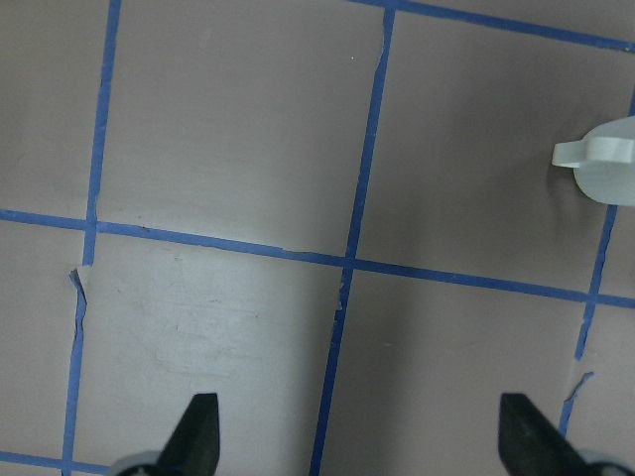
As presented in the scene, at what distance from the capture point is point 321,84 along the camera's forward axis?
42.0cm

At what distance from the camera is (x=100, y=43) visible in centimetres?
40.9

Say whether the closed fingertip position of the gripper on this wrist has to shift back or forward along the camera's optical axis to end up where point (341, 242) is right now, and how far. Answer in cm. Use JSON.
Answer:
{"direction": "forward", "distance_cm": 27.6}

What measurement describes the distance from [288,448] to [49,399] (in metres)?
0.238

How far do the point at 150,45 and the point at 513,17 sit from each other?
0.330 m

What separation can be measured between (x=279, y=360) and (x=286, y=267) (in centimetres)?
9.2

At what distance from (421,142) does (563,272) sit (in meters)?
0.189

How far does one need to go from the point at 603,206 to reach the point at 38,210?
535 millimetres

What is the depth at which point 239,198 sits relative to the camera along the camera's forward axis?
0.429 m

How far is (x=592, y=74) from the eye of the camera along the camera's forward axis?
42.7 cm

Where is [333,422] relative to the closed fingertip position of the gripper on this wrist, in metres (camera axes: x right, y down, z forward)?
(0.000, 0.126, 0.296)

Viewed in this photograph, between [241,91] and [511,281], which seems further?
[511,281]

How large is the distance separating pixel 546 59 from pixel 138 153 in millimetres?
386

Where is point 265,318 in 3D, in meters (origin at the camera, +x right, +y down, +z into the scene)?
(-0.054, 0.079, 0.442)

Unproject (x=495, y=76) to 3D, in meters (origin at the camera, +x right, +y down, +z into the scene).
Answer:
(0.161, -0.148, 0.424)

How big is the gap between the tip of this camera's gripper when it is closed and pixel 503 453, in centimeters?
4.9

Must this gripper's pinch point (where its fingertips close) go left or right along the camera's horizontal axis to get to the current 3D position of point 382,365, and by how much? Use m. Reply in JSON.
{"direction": "right", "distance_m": 0.048}

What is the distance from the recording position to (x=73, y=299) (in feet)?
1.423

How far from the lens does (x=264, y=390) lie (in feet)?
1.476

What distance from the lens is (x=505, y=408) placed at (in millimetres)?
140

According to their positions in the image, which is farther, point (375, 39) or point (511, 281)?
point (511, 281)

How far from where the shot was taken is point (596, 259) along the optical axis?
447mm

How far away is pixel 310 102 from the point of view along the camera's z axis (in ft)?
1.382

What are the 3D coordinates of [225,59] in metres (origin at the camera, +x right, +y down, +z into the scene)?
(-0.087, -0.161, 0.414)
